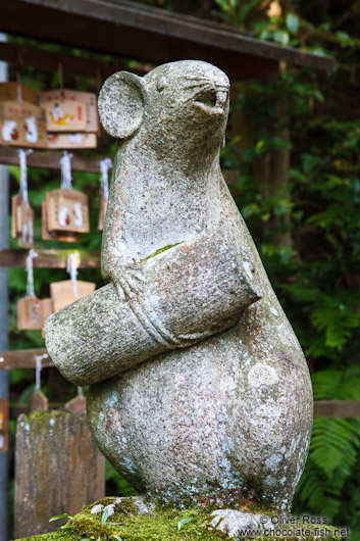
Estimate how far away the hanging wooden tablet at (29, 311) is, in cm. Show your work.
Opposite edges: (29, 296), (29, 330)
Actual span ≈ 17.8 cm
Span in the image = 330 - 296 = 34 px
Focal length ≈ 650 px
Distance = focal length × actual span / span in the image = 650 × 17.8 / 34 = 340.3 cm
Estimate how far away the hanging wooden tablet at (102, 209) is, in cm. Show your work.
Opposite edges: (103, 194), (99, 231)
Actual span ≈ 20.7 cm
Span in the image = √((103 - 99)² + (231 - 194)²) = 37 px
Distance = focal length × actual span / span in the image = 650 × 20.7 / 37 = 363.6 cm
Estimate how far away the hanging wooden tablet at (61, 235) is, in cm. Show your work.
Opposite edges: (41, 203), (79, 240)
Actual span ≈ 28.6 cm
Span in the image = √((79 - 41)² + (240 - 203)²) = 53 px
Distance = focal length × actual span / span in the image = 650 × 28.6 / 53 = 350.8 cm
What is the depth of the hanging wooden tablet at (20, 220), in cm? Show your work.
Opposite edges: (20, 192), (20, 246)
Actual span ≈ 28.1 cm
Span in the image = 246 - 192 = 54 px
Distance = focal length × actual span / span in the image = 650 × 28.1 / 54 = 338.2 cm
